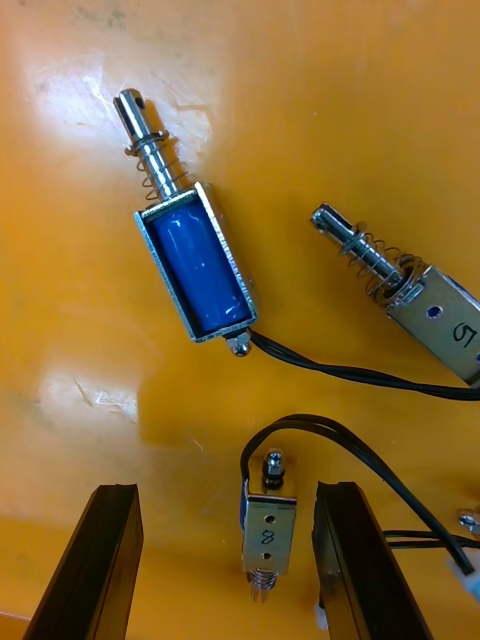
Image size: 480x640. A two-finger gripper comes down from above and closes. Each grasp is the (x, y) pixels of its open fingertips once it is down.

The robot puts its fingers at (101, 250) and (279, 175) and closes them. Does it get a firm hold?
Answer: Yes

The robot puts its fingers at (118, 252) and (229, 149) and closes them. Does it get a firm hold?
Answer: Yes

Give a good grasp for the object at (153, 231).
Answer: [[117, 262], [271, 190]]

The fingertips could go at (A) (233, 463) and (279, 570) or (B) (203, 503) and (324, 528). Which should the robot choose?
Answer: B

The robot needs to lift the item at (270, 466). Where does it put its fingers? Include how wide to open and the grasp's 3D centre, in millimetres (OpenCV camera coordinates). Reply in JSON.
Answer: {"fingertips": [[203, 510], [326, 522]], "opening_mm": 37, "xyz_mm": [10, 62, 118]}

